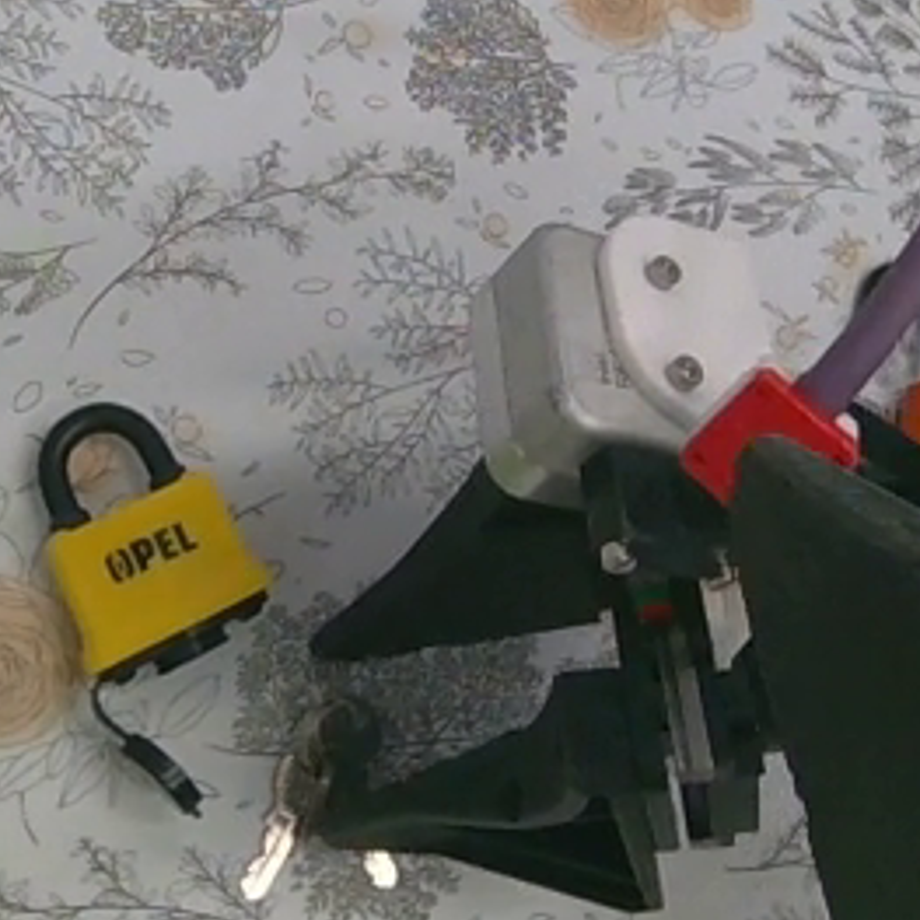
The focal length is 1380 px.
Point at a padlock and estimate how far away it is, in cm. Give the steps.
Pixel: (159, 578)
Opposite edges: (100, 402), (190, 660)
Apparent size = √((190 − 100)² + (660 − 402)²) = 273 px
Actual size ≈ 6.8 cm
Distance from the camera = focal length × actual size / apparent size = 1380 × 6.8 / 273 = 34.4 cm
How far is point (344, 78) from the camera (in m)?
0.415
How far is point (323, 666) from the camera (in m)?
0.363
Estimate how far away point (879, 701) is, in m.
0.109
